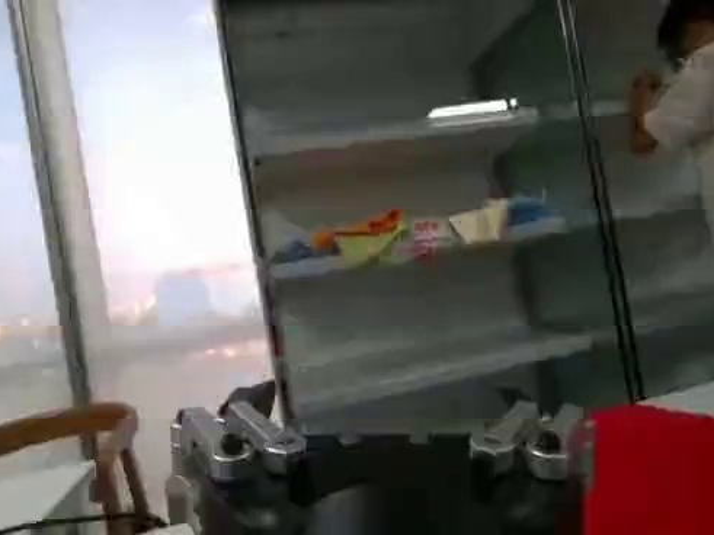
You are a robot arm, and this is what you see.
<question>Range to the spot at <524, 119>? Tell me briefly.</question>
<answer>Depth: 148 centimeters.</answer>
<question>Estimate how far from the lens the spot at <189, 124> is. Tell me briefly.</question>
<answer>About 178 centimeters.</answer>
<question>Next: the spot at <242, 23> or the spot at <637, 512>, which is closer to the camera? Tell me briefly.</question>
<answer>I'd say the spot at <637, 512>.</answer>
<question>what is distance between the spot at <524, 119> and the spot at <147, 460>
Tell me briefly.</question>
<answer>Best guess: 174 centimeters.</answer>
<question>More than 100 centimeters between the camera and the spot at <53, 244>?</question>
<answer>Yes.</answer>
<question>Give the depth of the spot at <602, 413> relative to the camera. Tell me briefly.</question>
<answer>The camera is 64 centimeters from the spot at <602, 413>.</answer>
